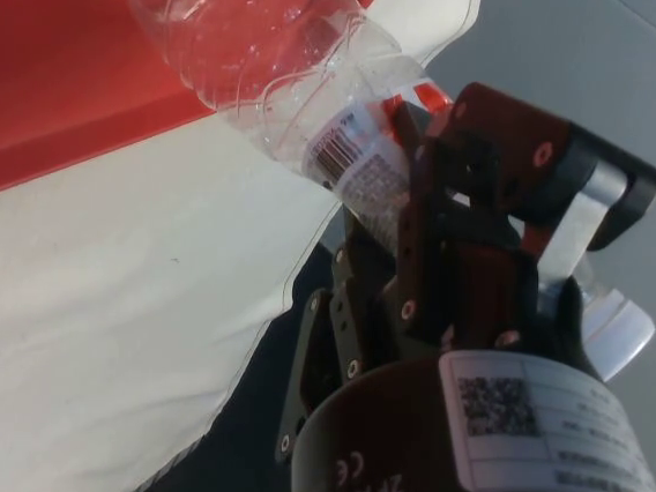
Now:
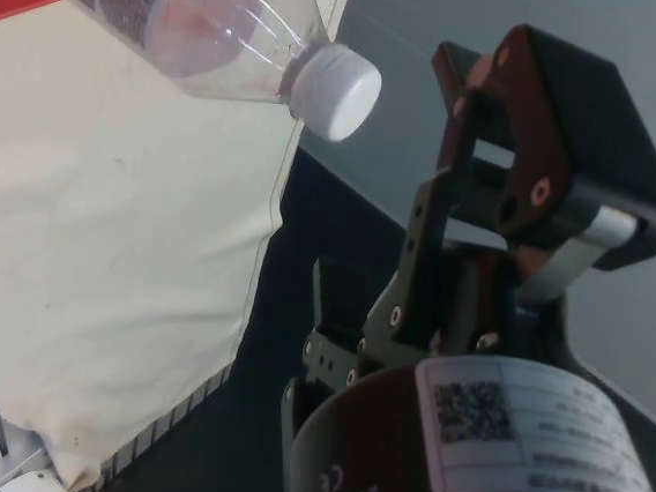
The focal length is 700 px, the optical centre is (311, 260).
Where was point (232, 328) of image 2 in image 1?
[215, 403]
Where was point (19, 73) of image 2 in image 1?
[119, 186]
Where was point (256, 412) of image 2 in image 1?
[224, 487]
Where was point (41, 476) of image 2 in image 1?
out of view
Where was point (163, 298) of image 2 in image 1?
[168, 383]
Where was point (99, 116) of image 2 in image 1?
[173, 220]
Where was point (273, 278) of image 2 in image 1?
hidden
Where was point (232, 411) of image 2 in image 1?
[199, 485]
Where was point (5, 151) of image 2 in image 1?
[81, 261]
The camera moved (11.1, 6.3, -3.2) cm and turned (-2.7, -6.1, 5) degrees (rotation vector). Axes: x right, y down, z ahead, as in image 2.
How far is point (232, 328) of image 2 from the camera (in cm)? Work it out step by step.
Same point in image 1: (215, 403)
Lens distortion: small
With the camera's turn undone = (215, 403) rotated by (2.7, 6.1, -5) degrees = (302, 372)
Shift in x = 302 − 232 = 70 px
Pixels from centre = 302 − 311 = -9 px
Depth = (focal length × move right − pixels from centre × move ahead) ÷ shift = (700 × 11.1 − (-9) × (-3.2)) ÷ 70 = (7770 − 28.8) ÷ 70 = 7741.2 ÷ 70 = 110.6 cm
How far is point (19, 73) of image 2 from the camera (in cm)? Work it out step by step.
Same point in image 1: (119, 186)
Lens distortion: small
With the camera's turn undone = (119, 186) rotated by (2.7, 6.1, -5) degrees = (189, 168)
Shift in x = 189 − 19 = 170 px
Pixels from centre = 189 − 311 = -122 px
Depth = (focal length × move right − pixels from centre × move ahead) ÷ shift = (700 × 11.1 − (-122) × (-3.2)) ÷ 170 = (7770 − 390.4) ÷ 170 = 7379.6 ÷ 170 = 43.4 cm
